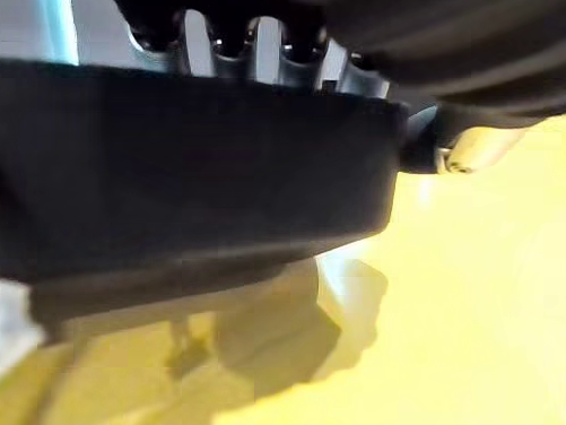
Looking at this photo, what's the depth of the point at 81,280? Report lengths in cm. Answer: Maybe 6.4cm.
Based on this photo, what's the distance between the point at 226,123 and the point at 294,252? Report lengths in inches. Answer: Estimated: 1.3in.
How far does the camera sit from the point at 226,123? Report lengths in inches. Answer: That's 2.9in.
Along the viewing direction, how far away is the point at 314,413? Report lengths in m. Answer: It's about 0.078m away.
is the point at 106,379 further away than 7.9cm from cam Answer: yes
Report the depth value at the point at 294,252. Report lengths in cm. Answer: 8.3cm.
